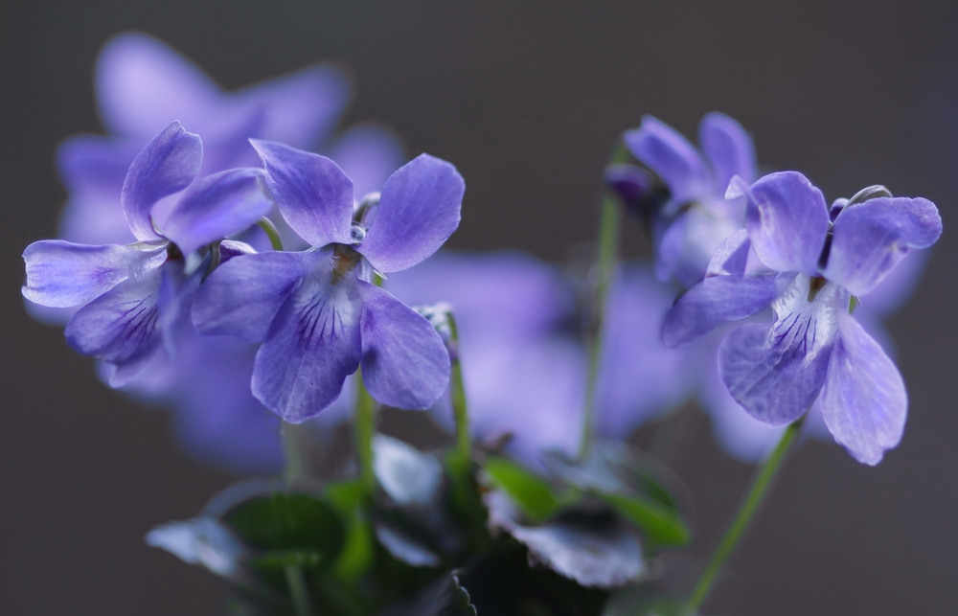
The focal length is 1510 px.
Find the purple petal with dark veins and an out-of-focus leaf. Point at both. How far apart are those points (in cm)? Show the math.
Purple petal with dark veins: at (310, 348), depth ≈ 11.2 cm
Out-of-focus leaf: at (576, 543), depth ≈ 12.9 cm
Offset in the image plane ≈ 2.7 cm
Depth offset = 12.9 − 11.2 = 1.7 cm
Straight-line distance = √(offset in the image plane² + depth offset²) = √(2.7² + 1.7²) = 3.2 cm
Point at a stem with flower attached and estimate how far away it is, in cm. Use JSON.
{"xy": [602, 296], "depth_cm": 14.5}
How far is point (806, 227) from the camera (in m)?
0.110
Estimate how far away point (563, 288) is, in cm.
17.4
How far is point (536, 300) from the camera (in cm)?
17.3
